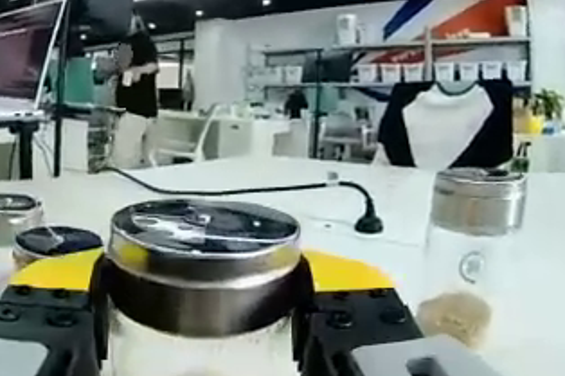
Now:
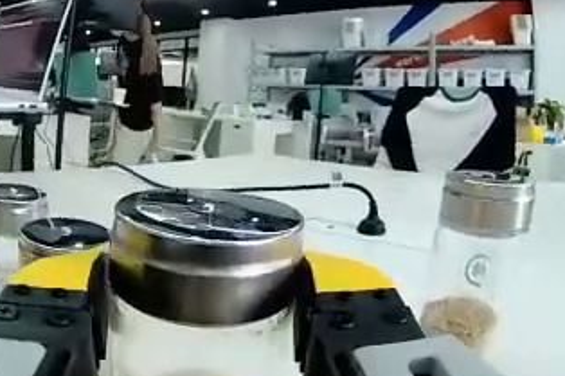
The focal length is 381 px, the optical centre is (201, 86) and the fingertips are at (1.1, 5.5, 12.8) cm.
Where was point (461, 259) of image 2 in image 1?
[455, 257]
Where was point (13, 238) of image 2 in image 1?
[9, 248]
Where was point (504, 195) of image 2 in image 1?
[494, 193]
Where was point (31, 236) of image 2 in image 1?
[26, 246]
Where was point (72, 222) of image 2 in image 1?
[69, 230]
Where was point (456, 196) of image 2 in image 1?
[446, 196]
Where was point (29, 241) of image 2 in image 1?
[25, 252]
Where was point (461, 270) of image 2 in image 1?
[455, 268]
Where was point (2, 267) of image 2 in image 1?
[0, 277]
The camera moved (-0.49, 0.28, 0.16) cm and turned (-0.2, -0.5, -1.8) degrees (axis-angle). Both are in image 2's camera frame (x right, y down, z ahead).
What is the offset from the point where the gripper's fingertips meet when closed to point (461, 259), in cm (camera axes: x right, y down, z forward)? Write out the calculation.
Match in image 1: (455, 257)
Lens distortion: too large to triangulate
Depth: about 13.8 cm
Right of the camera: about 12.6 cm
Down from the camera: about 8.4 cm
From the fingertips = (right, down, depth) - fingertips = (12.6, 8.4, 13.8) - (1.1, 5.5, 12.8) = (11.5, 2.9, 1.0) cm
Between the fingers? no
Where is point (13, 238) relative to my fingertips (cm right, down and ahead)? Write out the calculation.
Match in image 1: (9, 248)
Lens distortion: too large to triangulate
Depth: about 18.2 cm
Right of the camera: about -10.5 cm
Down from the camera: about 8.5 cm
From the fingertips = (right, down, depth) - fingertips = (-10.5, 8.5, 18.2) - (1.1, 5.5, 12.8) = (-11.6, 3.0, 5.4) cm
Between the fingers? no
